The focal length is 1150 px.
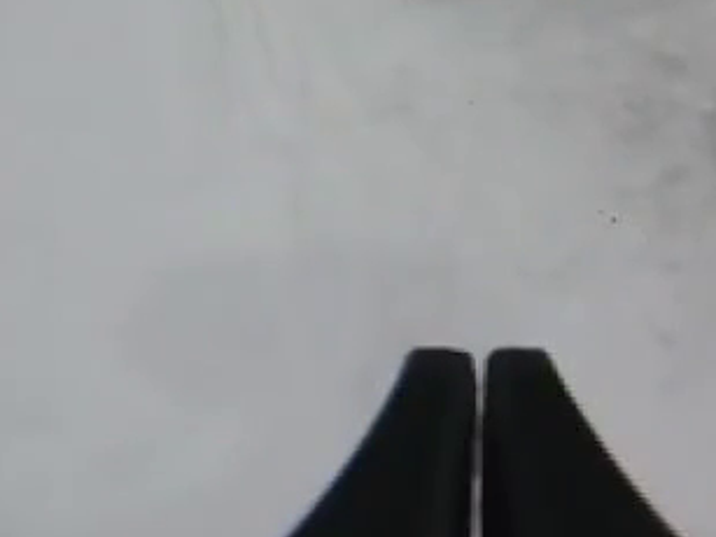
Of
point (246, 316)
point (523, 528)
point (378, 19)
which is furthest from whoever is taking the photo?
point (378, 19)

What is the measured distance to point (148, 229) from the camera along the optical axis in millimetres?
301

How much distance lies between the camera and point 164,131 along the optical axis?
32.3cm

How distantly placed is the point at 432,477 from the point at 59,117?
0.26m

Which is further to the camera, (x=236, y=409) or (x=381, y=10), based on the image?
(x=381, y=10)

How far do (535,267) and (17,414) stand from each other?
12.5 centimetres

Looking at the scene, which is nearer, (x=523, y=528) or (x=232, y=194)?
(x=523, y=528)

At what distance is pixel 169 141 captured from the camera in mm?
320

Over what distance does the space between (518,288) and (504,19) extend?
4.05 inches

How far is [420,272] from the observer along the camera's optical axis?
0.951 feet

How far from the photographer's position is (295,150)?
1.039 ft

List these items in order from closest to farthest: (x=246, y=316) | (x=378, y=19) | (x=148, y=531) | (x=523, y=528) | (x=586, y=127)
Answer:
(x=523, y=528)
(x=148, y=531)
(x=246, y=316)
(x=586, y=127)
(x=378, y=19)

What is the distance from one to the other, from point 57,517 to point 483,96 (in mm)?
157

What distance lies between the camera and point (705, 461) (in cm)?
25.6

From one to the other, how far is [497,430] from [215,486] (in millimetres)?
165

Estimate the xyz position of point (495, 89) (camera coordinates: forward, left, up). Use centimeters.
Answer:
(32.9, -4.0, 5.2)

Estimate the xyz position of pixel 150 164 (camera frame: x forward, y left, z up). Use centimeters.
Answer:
(31.6, 5.6, 2.8)

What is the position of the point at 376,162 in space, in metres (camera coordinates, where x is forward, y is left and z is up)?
(0.313, -0.005, 0.029)

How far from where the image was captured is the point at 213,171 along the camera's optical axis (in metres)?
0.31

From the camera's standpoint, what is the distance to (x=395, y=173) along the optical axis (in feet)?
1.02

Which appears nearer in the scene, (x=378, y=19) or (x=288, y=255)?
(x=288, y=255)

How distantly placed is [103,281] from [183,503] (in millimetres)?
64

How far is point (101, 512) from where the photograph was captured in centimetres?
25.6
